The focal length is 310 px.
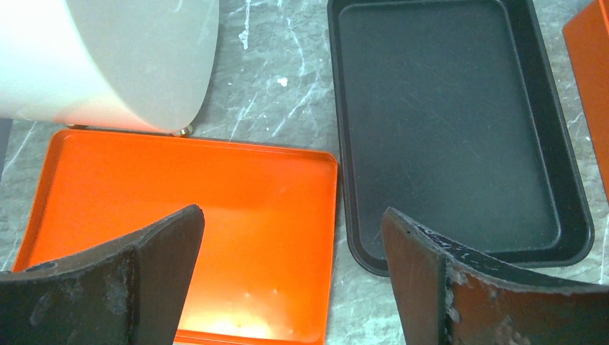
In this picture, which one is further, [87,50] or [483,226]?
[483,226]

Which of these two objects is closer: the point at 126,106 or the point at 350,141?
the point at 126,106

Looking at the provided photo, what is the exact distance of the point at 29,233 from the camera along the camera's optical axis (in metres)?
0.325

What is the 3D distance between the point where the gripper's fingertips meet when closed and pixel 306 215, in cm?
18.2

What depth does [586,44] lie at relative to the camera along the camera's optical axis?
34.7 centimetres

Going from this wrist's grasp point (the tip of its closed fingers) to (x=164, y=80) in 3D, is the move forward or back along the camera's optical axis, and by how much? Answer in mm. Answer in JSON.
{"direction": "forward", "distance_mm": 100}

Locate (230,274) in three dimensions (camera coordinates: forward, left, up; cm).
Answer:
(31.7, 7.5, -10.3)

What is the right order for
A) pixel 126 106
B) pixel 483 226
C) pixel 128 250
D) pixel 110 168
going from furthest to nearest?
1. pixel 110 168
2. pixel 483 226
3. pixel 126 106
4. pixel 128 250

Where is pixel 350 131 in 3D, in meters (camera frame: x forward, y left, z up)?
(0.352, -0.053, 0.049)

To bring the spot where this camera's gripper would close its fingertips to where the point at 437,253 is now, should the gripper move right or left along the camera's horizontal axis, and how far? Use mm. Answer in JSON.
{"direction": "right", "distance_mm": 44}

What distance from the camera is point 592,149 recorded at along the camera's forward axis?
0.342 m

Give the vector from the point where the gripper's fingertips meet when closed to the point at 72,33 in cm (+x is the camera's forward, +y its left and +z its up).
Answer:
(0.8, 11.2, 9.0)

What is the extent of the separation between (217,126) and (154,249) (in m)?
0.273

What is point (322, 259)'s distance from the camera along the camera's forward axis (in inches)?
12.52

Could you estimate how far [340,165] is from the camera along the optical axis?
343mm

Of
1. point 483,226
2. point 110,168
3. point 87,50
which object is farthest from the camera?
point 110,168

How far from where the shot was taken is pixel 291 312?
307 mm

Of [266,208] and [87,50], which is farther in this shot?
[266,208]

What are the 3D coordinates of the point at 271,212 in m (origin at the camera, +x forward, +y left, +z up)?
(0.331, 0.034, -0.040)

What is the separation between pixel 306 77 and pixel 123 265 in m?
0.323

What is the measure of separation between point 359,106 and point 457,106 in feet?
0.374

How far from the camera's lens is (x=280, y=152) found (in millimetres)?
346

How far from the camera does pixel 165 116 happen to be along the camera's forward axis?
10.24 inches

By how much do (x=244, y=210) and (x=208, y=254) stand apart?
0.058 meters

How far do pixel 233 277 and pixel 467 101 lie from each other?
327 mm

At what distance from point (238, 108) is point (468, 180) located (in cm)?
27.1

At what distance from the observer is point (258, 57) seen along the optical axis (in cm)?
37.8
